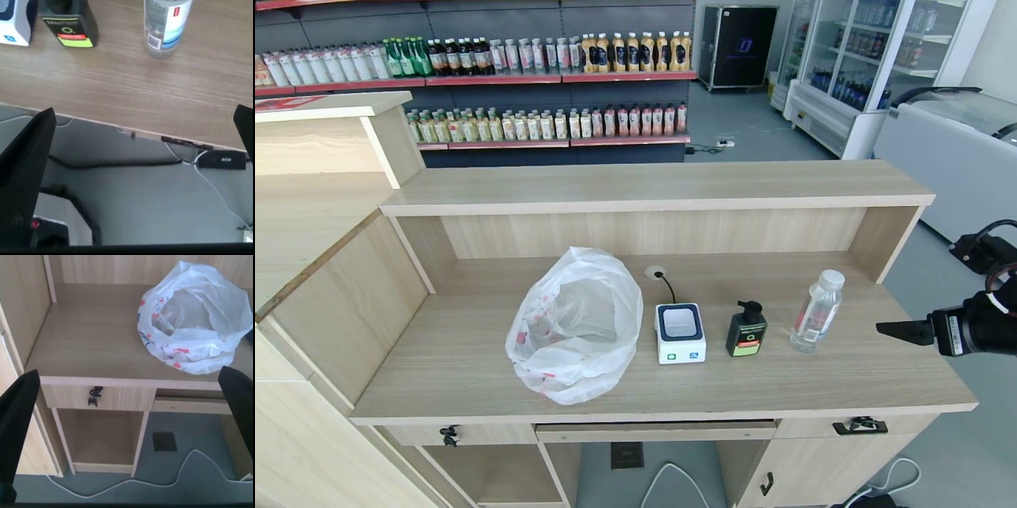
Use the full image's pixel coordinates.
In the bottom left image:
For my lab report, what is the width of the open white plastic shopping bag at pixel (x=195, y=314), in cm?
26.6 cm.
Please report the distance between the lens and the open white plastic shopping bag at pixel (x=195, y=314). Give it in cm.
67.4 cm.
